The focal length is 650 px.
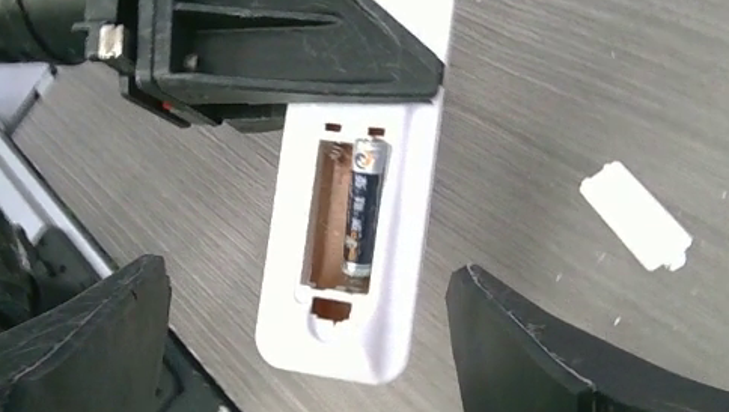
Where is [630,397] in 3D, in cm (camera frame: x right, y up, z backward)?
(3.0, -2.2, -7.5)

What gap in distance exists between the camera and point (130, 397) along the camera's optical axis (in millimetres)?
119

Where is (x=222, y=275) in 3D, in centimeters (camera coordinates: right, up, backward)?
(-9.6, -4.7, -43.1)

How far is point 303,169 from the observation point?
0.202 m

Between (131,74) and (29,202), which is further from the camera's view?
(29,202)

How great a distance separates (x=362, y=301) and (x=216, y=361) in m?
0.246

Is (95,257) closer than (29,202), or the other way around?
(95,257)

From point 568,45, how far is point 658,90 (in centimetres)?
5.7

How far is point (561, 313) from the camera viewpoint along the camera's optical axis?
334 mm

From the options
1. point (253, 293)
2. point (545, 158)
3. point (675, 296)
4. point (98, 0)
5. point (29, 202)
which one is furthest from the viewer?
point (29, 202)

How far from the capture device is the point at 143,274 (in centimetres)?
13.0

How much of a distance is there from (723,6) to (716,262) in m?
0.137

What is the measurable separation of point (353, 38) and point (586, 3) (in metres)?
0.240

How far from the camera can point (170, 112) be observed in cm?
21.3

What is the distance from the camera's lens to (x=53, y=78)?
583 mm

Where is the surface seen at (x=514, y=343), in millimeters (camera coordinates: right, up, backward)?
(23, -21, -103)

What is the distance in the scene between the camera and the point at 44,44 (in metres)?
0.216

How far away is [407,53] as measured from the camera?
0.192 m

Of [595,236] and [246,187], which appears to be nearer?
[595,236]

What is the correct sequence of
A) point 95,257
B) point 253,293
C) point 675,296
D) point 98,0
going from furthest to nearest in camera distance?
point 95,257, point 253,293, point 675,296, point 98,0

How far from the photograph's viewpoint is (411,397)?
13.84 inches

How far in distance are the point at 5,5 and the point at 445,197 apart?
0.814 feet

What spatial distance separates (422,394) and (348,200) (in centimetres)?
18.4
